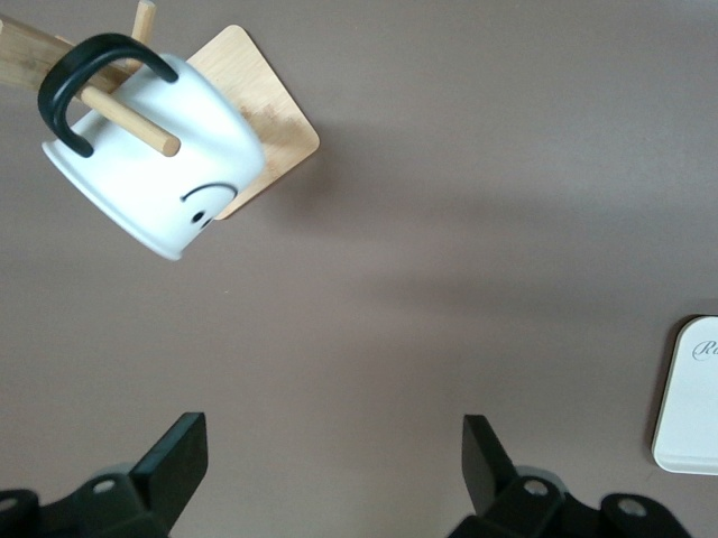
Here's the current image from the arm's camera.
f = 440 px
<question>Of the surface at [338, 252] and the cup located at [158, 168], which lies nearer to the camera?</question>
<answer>The cup located at [158, 168].</answer>
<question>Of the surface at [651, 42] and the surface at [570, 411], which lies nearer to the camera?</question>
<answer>The surface at [651, 42].</answer>
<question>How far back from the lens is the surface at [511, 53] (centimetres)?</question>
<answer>48.3 cm.</answer>
